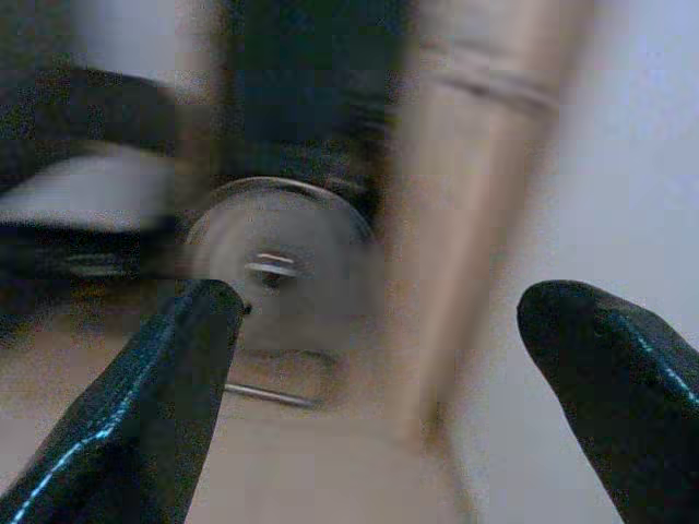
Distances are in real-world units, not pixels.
<question>distance from the point at (656, 322) to the point at (457, 316)? No need to be exact.</question>
<answer>811 mm</answer>
<question>the depth at the point at (441, 323)? No need to be exact.</question>
<answer>865 mm</answer>
<question>How far does the point at (589, 305) lie from the point of view of this shot? No need to be exact.</question>
<answer>81 mm</answer>
<question>Quick one: the point at (457, 316) nearer the lens than the point at (656, 322)?</question>
<answer>No</answer>
<question>How far is the point at (492, 216) from where the picture was taken? No need to be exact.</question>
<answer>801 mm</answer>
<question>the depth at the point at (470, 245)? No need to be exact.</question>
<answer>817 mm</answer>
<question>For this image, determine the depth of the point at (43, 240). No need to be exact.</question>
<answer>834 mm</answer>
